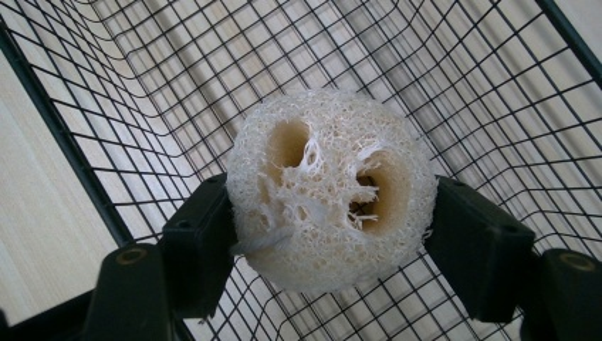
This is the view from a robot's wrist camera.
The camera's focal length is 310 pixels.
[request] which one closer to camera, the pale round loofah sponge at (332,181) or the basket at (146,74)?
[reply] the pale round loofah sponge
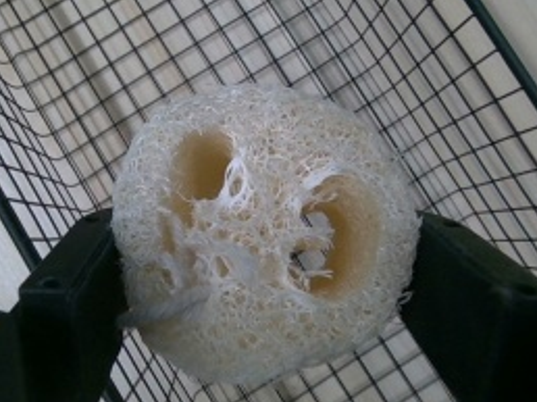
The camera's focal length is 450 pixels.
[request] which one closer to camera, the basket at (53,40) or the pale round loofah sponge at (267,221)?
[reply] the pale round loofah sponge
